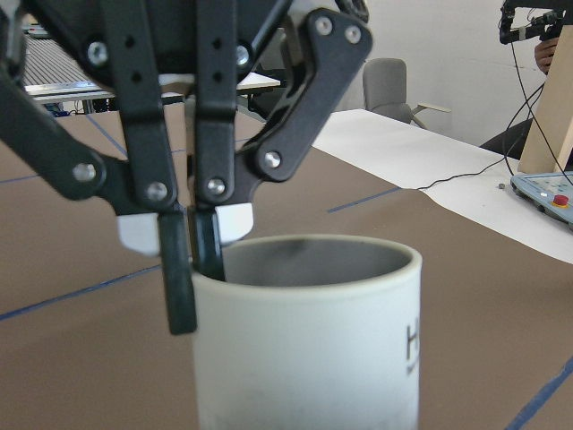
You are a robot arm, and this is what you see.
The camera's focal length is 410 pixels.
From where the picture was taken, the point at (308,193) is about 78.2 centimeters away.
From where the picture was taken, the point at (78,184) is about 11.8 centimeters away.
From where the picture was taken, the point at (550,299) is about 53.3 centimeters away.
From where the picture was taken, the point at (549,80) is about 108.6 centimeters away.
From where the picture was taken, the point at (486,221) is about 93.0 centimeters away.
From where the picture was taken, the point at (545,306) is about 52.0 centimeters away.
